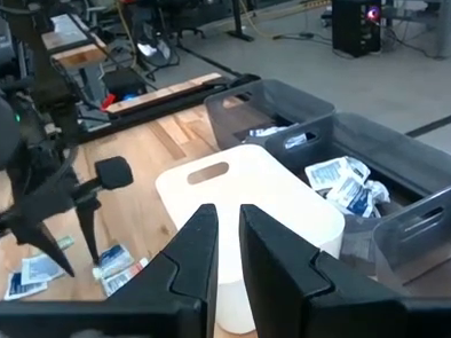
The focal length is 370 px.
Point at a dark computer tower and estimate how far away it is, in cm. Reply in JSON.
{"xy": [356, 12], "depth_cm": 302.4}
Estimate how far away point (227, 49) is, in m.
4.128
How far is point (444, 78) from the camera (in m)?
2.519
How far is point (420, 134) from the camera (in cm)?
201.6
